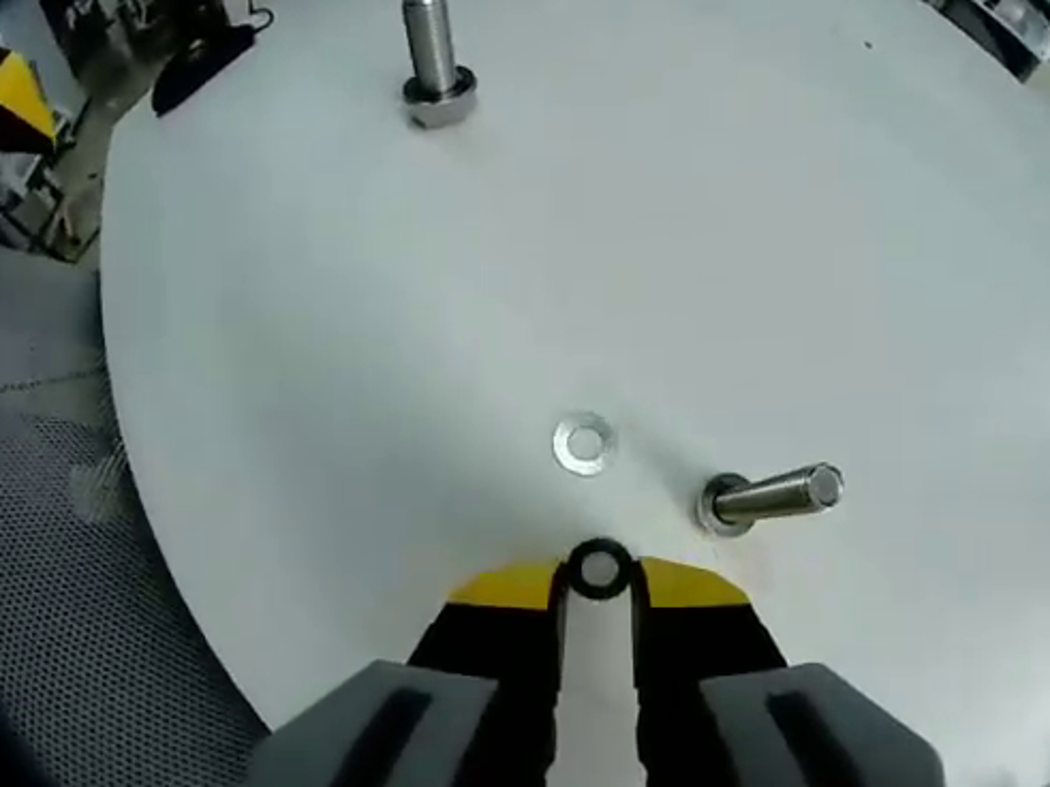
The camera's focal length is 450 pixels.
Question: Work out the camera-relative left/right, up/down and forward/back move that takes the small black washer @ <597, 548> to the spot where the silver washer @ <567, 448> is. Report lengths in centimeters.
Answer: left: 0.9, up: 2.8 and forward: 1.2

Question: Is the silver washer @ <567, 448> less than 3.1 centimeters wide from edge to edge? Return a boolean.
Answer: True

